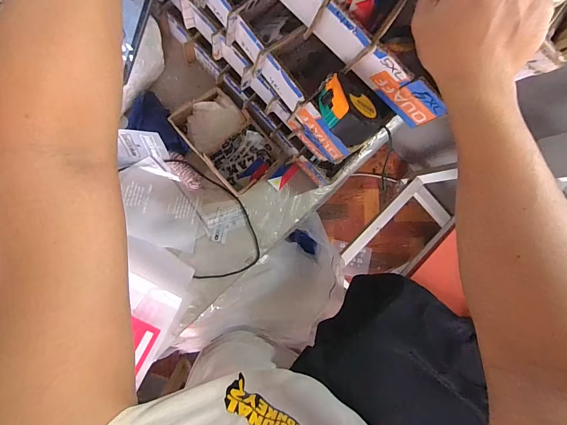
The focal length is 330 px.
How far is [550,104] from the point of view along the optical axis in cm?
76.7

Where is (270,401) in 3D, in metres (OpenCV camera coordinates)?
(-0.013, 0.188, 0.325)

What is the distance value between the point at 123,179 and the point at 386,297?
505 millimetres

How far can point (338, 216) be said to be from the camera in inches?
58.54

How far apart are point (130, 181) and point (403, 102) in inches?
18.45

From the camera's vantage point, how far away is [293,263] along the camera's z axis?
954 mm

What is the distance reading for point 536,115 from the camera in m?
0.800

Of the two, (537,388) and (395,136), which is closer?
(537,388)

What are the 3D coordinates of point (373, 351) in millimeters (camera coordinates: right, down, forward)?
(148, 229, 539)

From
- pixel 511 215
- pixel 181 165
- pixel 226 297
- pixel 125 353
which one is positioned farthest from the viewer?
pixel 226 297

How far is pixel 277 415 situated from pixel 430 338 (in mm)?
339

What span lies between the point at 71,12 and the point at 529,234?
13.66 inches

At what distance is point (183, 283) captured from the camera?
1.860ft

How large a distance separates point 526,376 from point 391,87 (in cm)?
30.8

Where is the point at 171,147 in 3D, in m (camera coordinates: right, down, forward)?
(-0.205, -0.119, 0.600)

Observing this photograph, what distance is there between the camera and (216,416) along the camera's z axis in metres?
0.248

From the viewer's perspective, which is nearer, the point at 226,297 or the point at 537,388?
the point at 537,388

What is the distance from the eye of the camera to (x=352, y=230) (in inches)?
59.45

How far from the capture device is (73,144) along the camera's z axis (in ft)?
0.739

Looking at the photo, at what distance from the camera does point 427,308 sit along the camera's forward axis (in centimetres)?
53.9

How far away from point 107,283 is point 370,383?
0.465m

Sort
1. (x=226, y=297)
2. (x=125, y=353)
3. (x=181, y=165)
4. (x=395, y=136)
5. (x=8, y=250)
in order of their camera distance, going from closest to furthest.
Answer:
(x=8, y=250), (x=125, y=353), (x=181, y=165), (x=226, y=297), (x=395, y=136)
